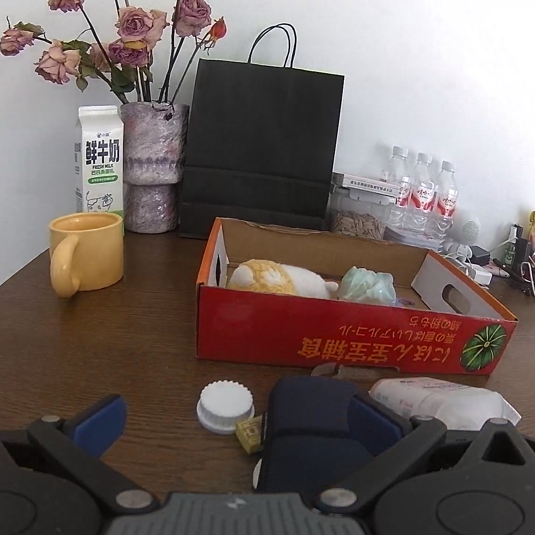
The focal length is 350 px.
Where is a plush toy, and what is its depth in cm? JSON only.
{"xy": [256, 274], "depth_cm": 32.0}
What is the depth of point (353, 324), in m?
0.277
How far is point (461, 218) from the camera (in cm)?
64.3
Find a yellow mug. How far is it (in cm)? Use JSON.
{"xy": [85, 240], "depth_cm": 36.1}
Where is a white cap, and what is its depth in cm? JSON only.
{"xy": [225, 403], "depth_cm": 23.4}
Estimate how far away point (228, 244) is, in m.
0.481
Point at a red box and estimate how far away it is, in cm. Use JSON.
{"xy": [455, 329], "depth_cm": 28.0}
